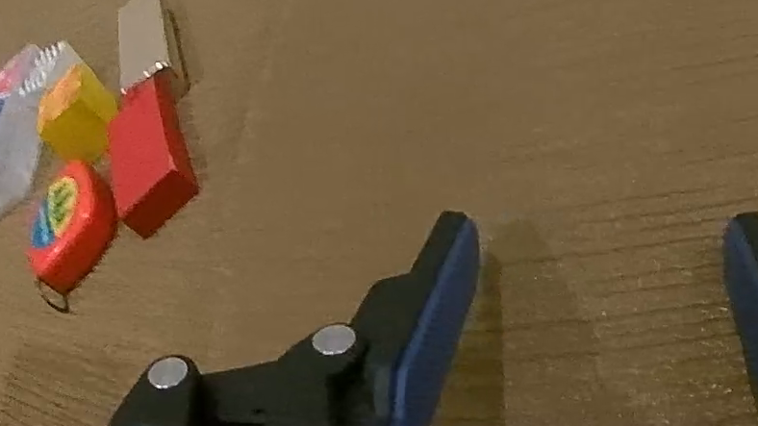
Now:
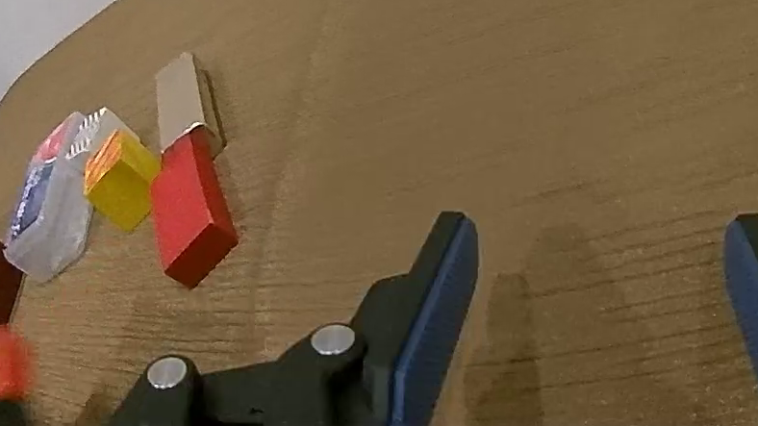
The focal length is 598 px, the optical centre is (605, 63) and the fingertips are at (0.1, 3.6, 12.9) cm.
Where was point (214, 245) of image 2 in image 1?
[173, 193]
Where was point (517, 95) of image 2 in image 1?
[495, 59]
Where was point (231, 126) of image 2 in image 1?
[195, 68]
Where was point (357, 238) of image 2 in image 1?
[322, 193]
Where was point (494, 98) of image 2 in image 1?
[470, 59]
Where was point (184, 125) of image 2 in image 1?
[147, 66]
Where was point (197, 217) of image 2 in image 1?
[157, 163]
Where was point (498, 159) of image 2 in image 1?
[472, 123]
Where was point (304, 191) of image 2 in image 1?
[269, 141]
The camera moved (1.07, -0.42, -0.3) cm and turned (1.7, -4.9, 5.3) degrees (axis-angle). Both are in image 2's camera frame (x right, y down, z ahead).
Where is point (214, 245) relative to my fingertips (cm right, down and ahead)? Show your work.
Same point in image 1: (173, 193)
Lens distortion: too large to triangulate
Depth ≈ 18.4 cm
Right of the camera ≈ -14.9 cm
Down from the camera ≈ 6.9 cm
Offset = (right, down, depth) - fingertips = (-14.9, 6.9, 18.4) - (0.1, 3.6, 12.9) = (-15.0, 3.3, 5.5) cm
Is that point where the fingertips would close? no
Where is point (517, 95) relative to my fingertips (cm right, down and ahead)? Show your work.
Same point in image 1: (495, 59)
Lens distortion: small
Corrected for the turn = (495, 59) rotated by (-1.7, 4.9, -5.3) degrees = (548, 84)
Disparity in x = 548 - 517 = 31 px
Pixels from centre = 548 - 605 = -57 px
Depth = (focal length × move right - pixels from centre × move ahead) / disparity = (598 × 1.07 - (-57) × (-0.3)) / 31 = (639.86 - 17.1) / 31 = 622.76 / 31 = 20.1 cm
Right of the camera = (x - centre x) × depth / focal length = (517 - 605) × 20.1 / 598 = -3.0 cm
Down from the camera = (y - centre y) × depth / focal length = (95 - 63) × 20.1 / 598 = 1.1 cm
Offset = (right, down, depth) - fingertips = (-3.0, 1.1, 20.1) - (0.1, 3.6, 12.9) = (-3.1, -2.5, 7.2) cm
Is that point where the fingertips would close? no
